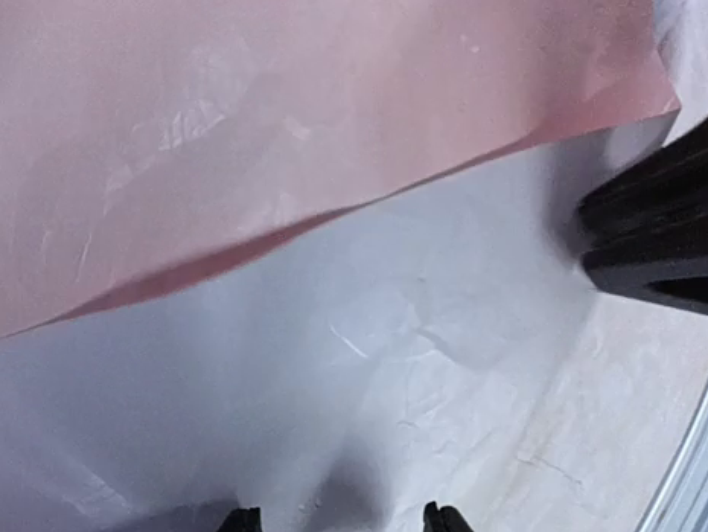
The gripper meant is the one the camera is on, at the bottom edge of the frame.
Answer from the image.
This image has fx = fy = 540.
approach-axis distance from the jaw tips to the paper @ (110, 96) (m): 0.02
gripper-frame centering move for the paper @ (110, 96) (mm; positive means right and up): [-37, 77]
